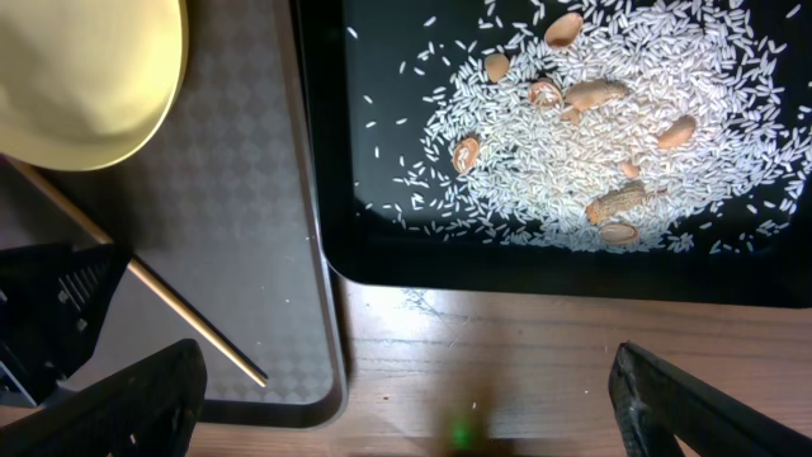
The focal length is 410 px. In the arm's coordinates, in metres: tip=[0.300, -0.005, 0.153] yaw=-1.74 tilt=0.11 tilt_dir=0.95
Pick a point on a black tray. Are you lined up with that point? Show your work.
Black tray: pixel (382, 254)
Spot straight below the gripper: (430, 184)
Error right in the picture ≈ -0.028 m
Error up in the picture ≈ -0.043 m
Picture right, in the arm's axes = (cos(yaw), sin(yaw)) = (cos(-1.74), sin(-1.74)) = (-0.168, -0.986)
Picture up, in the arm's axes = (-sin(yaw), cos(yaw)) = (0.986, -0.168)
Move = error right * picture right + error up * picture up = -0.028 * (-0.168, -0.986) + (-0.043) * (0.986, -0.168) = (-0.038, 0.035) m
Target = tip + move = (0.300, -0.005) + (-0.038, 0.035) = (0.262, 0.030) m
Distance to move = sqrt((-0.038)^2 + 0.035^2) = 0.052 m
Lined up (within 0.02 m)? 0.052 >= 0.02, so no
